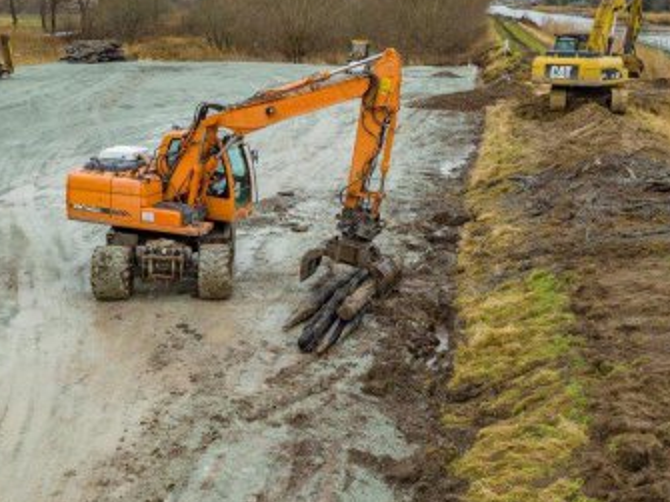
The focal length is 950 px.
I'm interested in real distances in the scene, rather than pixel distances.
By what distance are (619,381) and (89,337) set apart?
6378 mm

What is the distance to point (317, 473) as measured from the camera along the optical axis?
8.86 meters

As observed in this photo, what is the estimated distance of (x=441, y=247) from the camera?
16.4 metres

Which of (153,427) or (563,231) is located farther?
(563,231)

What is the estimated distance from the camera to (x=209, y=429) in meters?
9.59

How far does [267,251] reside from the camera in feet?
51.8

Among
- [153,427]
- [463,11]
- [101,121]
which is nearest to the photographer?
[153,427]

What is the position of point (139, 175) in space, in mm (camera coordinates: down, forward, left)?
(-1080, 13403, 2789)

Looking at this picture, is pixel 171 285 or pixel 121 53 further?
pixel 121 53

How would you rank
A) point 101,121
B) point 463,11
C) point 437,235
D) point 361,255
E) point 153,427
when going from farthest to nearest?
point 463,11
point 101,121
point 437,235
point 361,255
point 153,427

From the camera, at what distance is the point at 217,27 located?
63.0m

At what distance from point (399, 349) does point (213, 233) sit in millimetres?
3507

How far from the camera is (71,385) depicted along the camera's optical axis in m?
10.5

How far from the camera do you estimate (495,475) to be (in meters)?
8.55

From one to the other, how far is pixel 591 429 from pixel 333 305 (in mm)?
4406

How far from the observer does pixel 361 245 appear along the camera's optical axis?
1298cm

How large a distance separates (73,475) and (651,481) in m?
5.03

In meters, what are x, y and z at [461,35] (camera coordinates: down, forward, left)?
(-12.72, 56.73, -7.38)

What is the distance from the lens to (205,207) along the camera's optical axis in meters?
13.5

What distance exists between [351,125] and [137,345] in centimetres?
1852

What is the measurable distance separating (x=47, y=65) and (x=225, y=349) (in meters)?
46.2

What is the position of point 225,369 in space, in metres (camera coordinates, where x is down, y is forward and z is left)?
(1.39, 11.11, 1.30)

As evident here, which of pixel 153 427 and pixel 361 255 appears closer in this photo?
pixel 153 427
